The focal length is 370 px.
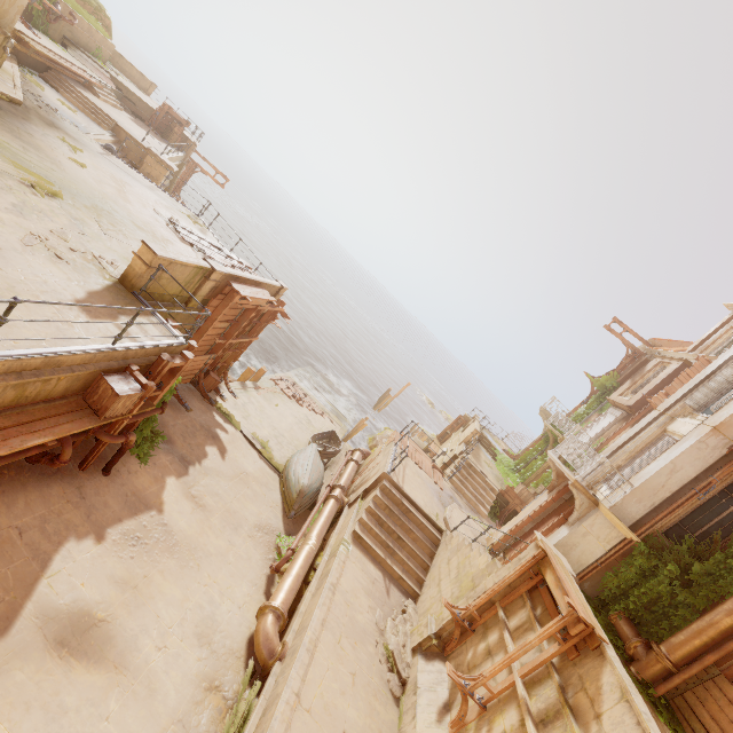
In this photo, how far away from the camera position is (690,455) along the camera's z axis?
10961 mm

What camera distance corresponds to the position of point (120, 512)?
795cm

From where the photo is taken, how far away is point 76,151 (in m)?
13.1

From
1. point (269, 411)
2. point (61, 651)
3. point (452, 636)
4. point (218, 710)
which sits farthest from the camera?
point (269, 411)

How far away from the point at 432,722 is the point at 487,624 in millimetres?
2203

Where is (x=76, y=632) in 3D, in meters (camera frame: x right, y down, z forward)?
(-4.66, 4.27, 5.88)

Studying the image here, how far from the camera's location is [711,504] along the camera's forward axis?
10953 mm

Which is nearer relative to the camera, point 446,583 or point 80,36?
point 446,583

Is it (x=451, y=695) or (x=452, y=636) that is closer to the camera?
(x=451, y=695)

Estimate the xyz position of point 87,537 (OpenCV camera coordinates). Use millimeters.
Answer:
(-5341, 3279, 7020)

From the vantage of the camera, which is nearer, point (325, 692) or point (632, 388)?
point (325, 692)

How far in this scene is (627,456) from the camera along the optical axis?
44.0ft

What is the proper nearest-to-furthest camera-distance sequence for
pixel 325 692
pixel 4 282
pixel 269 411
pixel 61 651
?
pixel 61 651 → pixel 4 282 → pixel 325 692 → pixel 269 411

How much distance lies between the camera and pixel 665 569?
34.2 feet

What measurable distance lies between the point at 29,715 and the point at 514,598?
8652 mm

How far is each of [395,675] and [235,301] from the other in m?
11.1

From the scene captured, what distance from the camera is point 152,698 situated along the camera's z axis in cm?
604

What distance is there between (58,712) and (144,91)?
39858 millimetres

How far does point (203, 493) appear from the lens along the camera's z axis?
34.8 feet

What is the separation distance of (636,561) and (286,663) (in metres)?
10.2

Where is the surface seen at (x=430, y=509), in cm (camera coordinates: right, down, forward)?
(244, 548, 1409)

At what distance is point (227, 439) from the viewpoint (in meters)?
13.6

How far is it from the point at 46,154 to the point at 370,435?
2949 cm
